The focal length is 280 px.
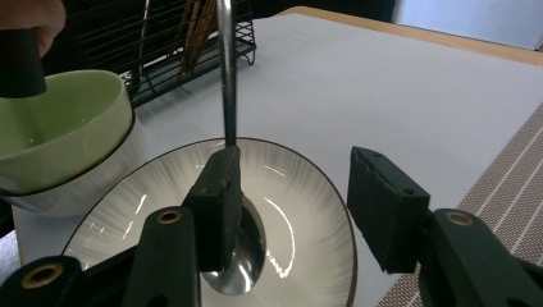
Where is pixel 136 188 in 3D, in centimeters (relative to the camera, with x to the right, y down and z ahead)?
(-10.4, 2.7, 21.5)

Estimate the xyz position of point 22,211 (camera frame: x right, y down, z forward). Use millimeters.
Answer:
(-231, 54, 257)

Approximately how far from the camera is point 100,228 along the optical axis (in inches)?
7.64

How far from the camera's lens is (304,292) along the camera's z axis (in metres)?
0.164

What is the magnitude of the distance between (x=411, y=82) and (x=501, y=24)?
5.096ft

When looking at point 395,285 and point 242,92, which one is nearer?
point 395,285

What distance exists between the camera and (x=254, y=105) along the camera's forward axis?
0.332 metres

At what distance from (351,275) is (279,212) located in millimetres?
74

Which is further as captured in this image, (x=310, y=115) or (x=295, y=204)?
(x=310, y=115)

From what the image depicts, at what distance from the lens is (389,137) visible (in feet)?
0.861

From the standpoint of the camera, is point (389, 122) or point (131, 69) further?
point (131, 69)

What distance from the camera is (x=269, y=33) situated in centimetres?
47.9

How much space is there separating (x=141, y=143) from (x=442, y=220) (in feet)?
0.750

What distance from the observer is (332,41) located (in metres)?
0.427

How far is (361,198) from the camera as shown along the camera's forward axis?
3.62 inches

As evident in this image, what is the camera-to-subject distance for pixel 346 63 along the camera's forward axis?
37.2 centimetres

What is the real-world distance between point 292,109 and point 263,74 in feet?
0.308
